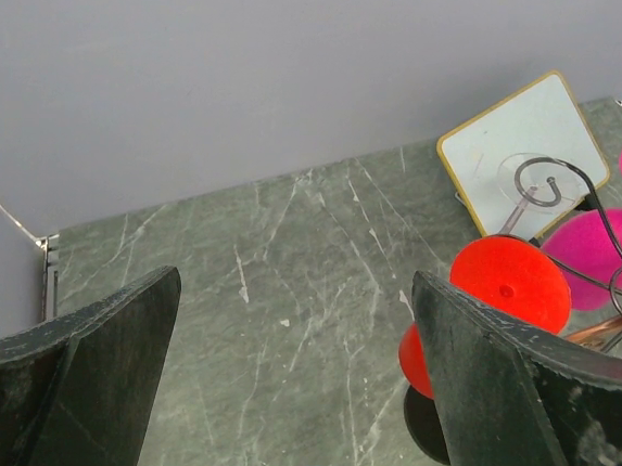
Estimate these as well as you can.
(1) How much is the distance from the spot at [100, 149] to the spot at [346, 202] (centimetres)?
Solution: 39.5 cm
(2) For this image, determine the depth of the spot at [348, 23]. Give it in centimetres.
Solution: 55.9 cm
(3) From the viewpoint of this shot, is the spot at [100, 149] under 100 cm away? Yes or no?
Solution: yes
(4) Which of the spot at [340, 198] or the spot at [94, 31] is the shorter distance from the camera?
Solution: the spot at [94, 31]
